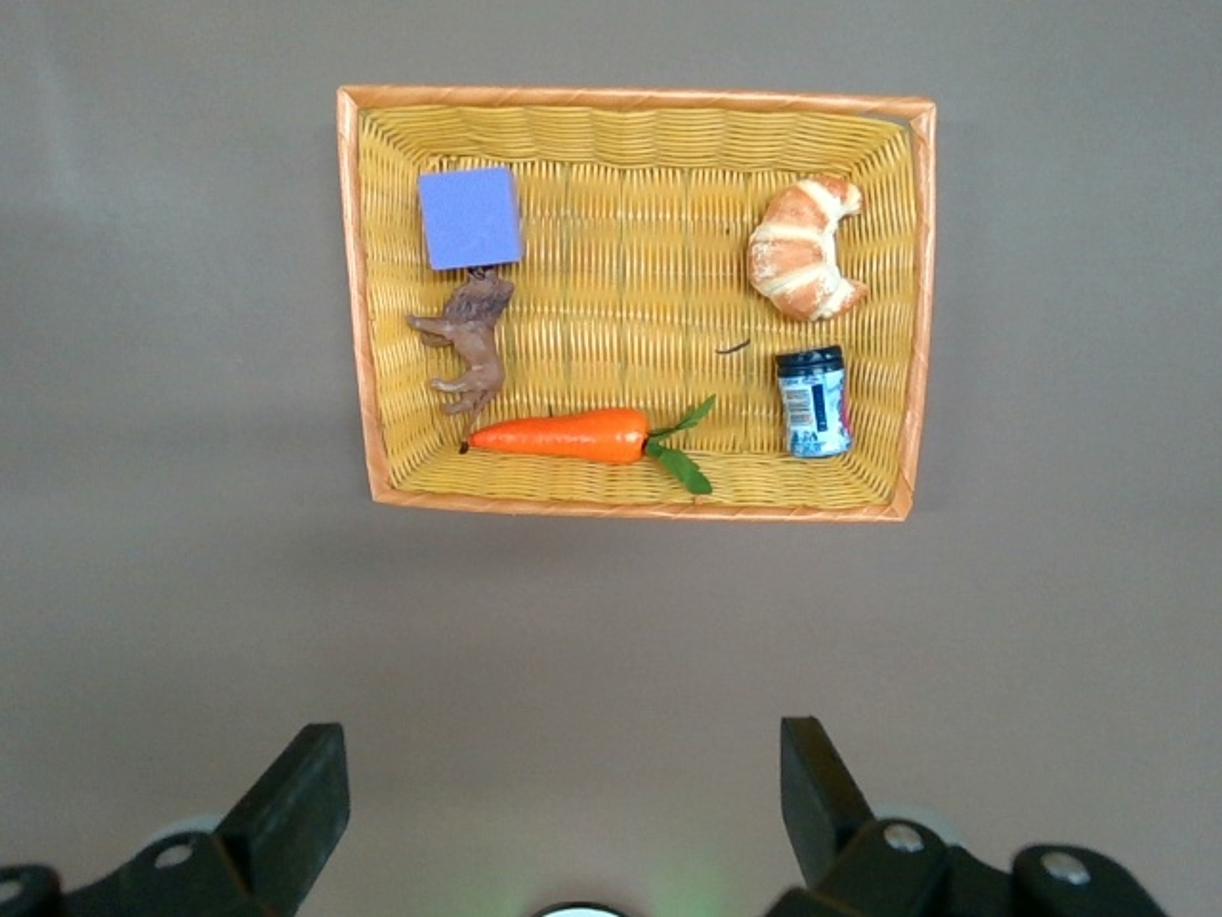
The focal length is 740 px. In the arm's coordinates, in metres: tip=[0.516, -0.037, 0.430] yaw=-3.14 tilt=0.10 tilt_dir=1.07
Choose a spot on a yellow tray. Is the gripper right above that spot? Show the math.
Yellow tray: pixel (631, 298)
Going straight down, the gripper lands at: (620, 435)
Error right in the picture ≈ 0.008 m
Error up in the picture ≈ 0.100 m
Picture right, in the arm's axes = (cos(yaw), sin(yaw)) = (cos(-3.14), sin(-3.14)) = (-1.000, -0.002)
Picture up, in the arm's axes = (-sin(yaw), cos(yaw)) = (0.002, -1.000)
Move = error right × picture right + error up × picture up = 0.008 × (-1.000, -0.002) + 0.100 × (0.002, -1.000) = (-0.008, -0.100) m
New position = tip + move = (0.516, -0.037) + (-0.008, -0.100) = (0.508, -0.137) m
Distance to move = √((-0.008)² + (-0.100)²) = 0.100 m
Lined up (within 0.02 m)? 0.100 ≥ 0.02, so no
